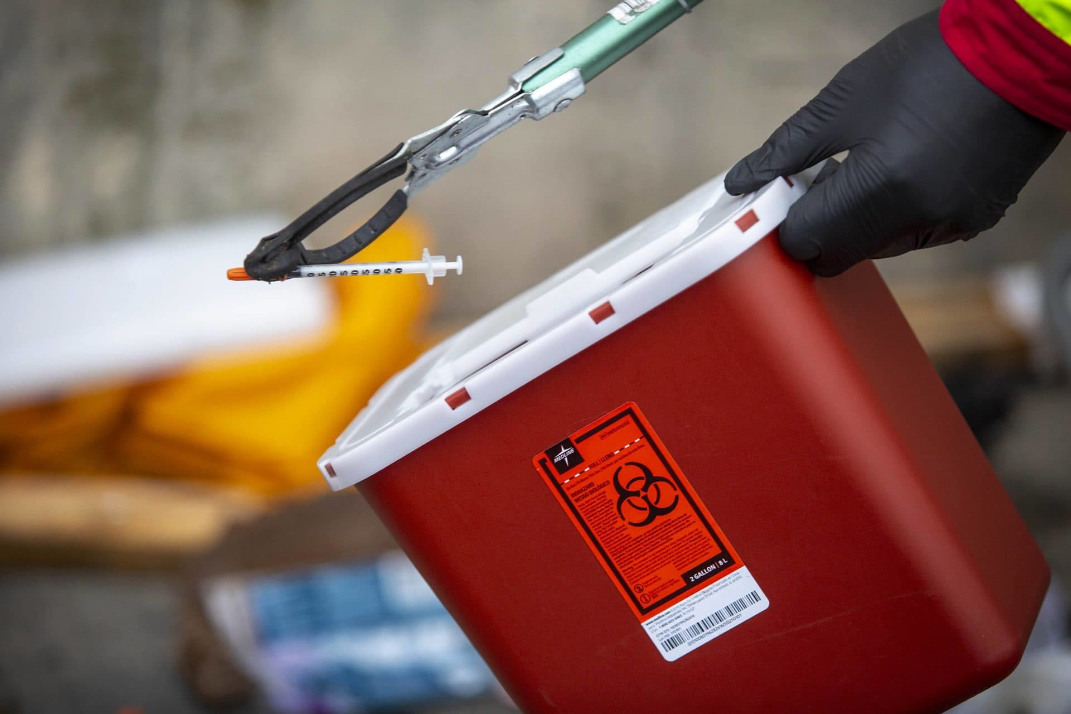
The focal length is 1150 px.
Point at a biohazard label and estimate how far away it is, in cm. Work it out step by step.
Location: (650, 531)
Opposite edges: (579, 430), (721, 632)
Size in pixels = √((721 − 579)² + (632 − 430)²) = 247 px
Real size ≈ 10.7 cm
Depth = focal length × real size ÷ size in pixels = 1150 × 10.7 ÷ 247 = 49.8 cm
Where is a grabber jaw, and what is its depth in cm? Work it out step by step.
Location: (421, 170)
Opposite edges: (247, 276), (578, 71)
Size in pixels = √((578 − 247)² + (276 − 71)²) = 389 px
Real size ≈ 17.5 cm
Depth = focal length × real size ÷ size in pixels = 1150 × 17.5 ÷ 389 = 51.7 cm
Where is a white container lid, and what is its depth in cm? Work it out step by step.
Location: (558, 321)
Opposite edges: (322, 467), (815, 167)
Size in pixels = √((815 − 322)² + (467 − 167)²) = 577 px
Real size ≈ 25.7 cm
Depth = focal length × real size ÷ size in pixels = 1150 × 25.7 ÷ 577 = 51.2 cm
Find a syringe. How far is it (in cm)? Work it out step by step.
Location: (368, 268)
Opposite edges: (227, 274), (461, 265)
Size in pixels = √((461 − 227)² + (274 − 265)²) = 234 px
Real size ≈ 10.7 cm
Depth = focal length × real size ÷ size in pixels = 1150 × 10.7 ÷ 234 = 52.6 cm
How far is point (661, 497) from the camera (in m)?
0.50
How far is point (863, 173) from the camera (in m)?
0.48
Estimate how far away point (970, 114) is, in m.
0.48
